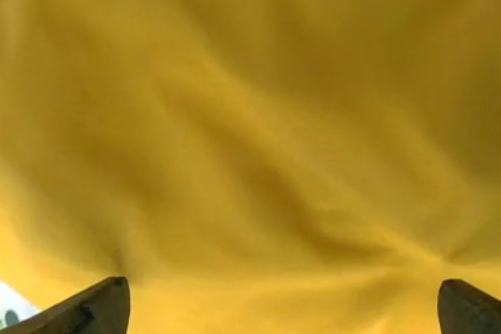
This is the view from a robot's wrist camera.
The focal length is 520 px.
The distance separating the yellow cloth near 286,129 from the fingertips is 4.5 cm.
